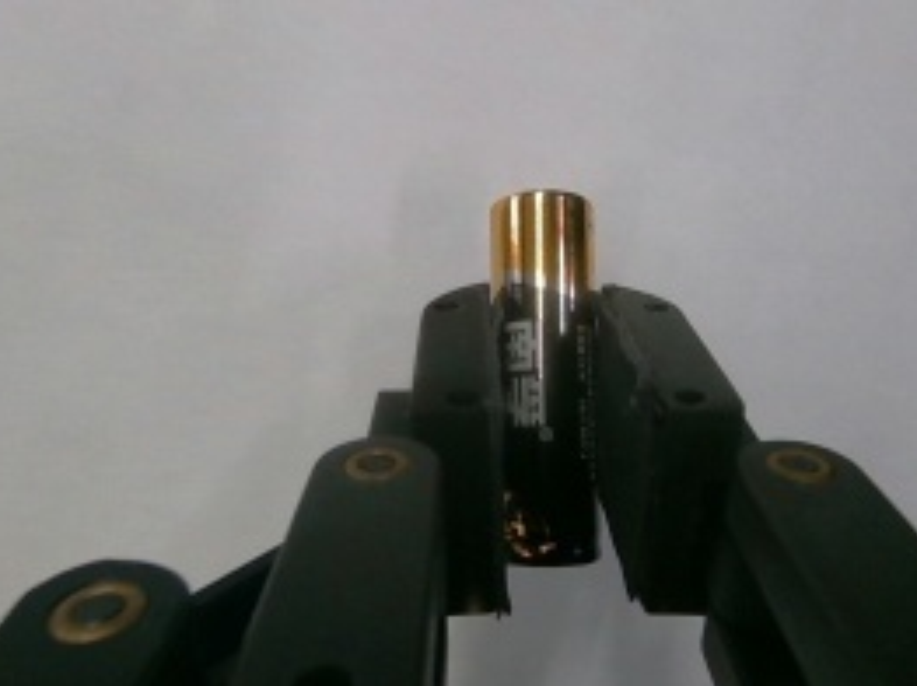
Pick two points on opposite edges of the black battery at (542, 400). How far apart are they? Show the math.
Actual size ≈ 5.4 cm
Endpoints: (542, 190), (542, 565)
Apparent size = 565 - 190 = 375 px
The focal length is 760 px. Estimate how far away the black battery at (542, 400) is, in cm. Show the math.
Distance = focal length × actual size / apparent size = 760 × 5.4 / 375 = 10.9 cm
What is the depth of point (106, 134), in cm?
13.7
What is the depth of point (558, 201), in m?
0.109
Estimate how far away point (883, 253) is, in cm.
14.1
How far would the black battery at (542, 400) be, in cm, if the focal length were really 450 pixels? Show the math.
Distance = focal length × actual size / apparent size = 450 × 5.4 / 375 = 6.5 cm
